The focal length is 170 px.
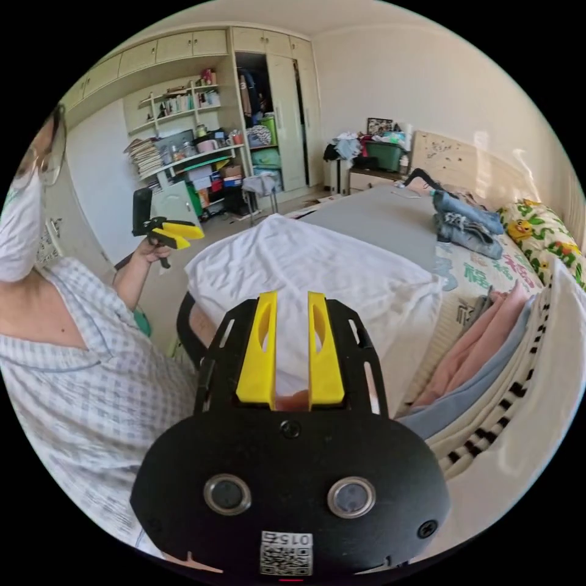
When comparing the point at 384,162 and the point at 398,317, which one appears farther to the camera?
the point at 384,162

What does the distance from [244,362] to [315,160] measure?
3199mm

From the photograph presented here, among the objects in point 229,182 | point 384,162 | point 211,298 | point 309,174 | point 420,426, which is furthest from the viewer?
point 309,174

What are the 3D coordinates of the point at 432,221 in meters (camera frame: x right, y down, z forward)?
(0.647, -0.358, 0.601)

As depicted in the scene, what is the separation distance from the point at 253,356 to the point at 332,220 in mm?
616

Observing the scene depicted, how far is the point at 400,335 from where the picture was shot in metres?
0.266

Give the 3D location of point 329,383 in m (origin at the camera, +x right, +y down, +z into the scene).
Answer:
(0.014, 0.034, 0.063)

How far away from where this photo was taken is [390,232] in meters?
0.502

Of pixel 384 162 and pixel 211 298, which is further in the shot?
pixel 384 162

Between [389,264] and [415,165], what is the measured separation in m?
2.148

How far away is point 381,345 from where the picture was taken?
0.259 metres

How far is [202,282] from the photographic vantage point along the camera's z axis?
375mm

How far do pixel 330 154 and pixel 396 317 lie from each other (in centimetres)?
233.5

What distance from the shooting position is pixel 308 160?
2.230 m

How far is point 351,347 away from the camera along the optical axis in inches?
3.07

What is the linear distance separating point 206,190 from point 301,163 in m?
1.489

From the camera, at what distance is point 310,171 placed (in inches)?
93.92

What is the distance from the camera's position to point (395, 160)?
137.5 cm

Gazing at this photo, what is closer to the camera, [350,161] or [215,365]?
[215,365]

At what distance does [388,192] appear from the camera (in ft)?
3.132

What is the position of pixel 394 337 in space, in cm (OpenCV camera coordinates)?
(17.5, 6.9, 26.4)

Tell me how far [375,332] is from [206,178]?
263.8 centimetres

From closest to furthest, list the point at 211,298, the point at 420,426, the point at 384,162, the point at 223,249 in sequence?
the point at 420,426 → the point at 211,298 → the point at 223,249 → the point at 384,162
